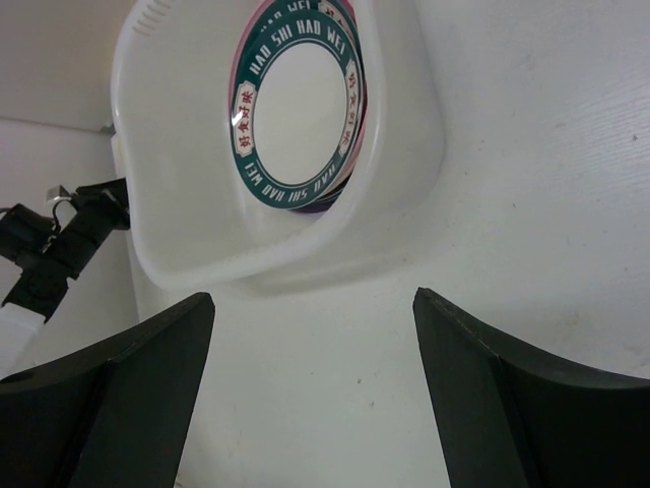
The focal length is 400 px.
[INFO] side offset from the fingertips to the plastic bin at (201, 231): Left 14 centimeters
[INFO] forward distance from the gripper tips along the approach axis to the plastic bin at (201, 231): 24 centimeters
